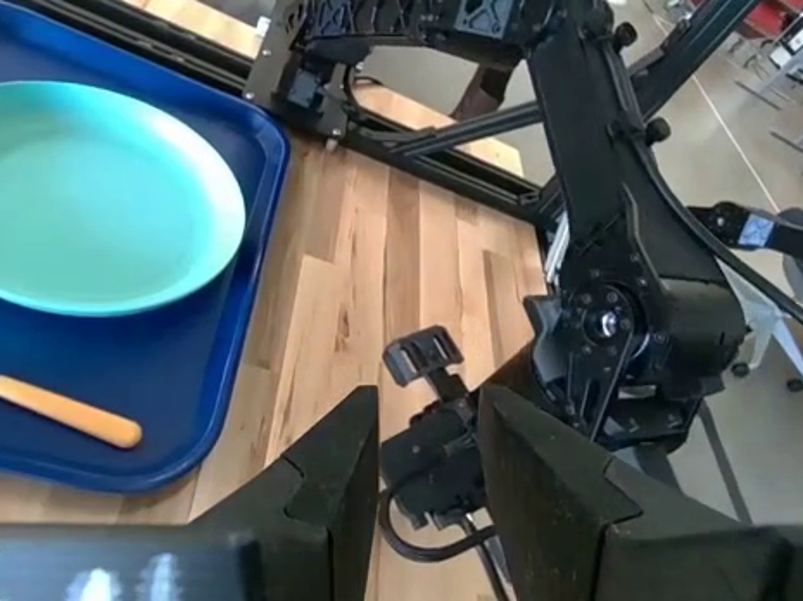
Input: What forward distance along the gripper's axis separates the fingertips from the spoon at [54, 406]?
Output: 23.2 centimeters
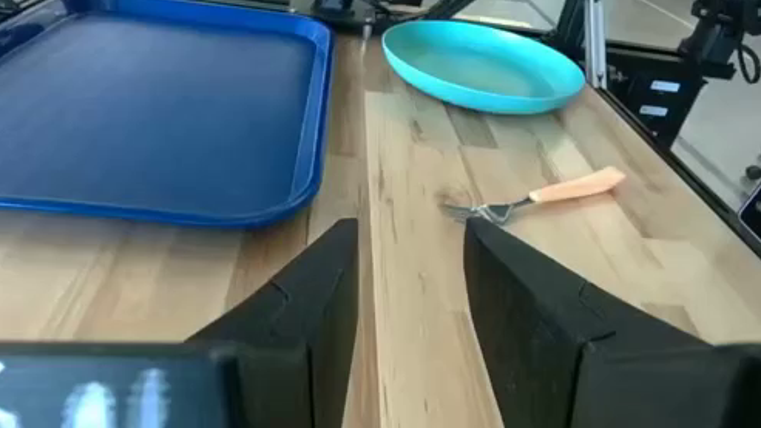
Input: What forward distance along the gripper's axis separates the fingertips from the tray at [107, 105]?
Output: 34.6 centimeters
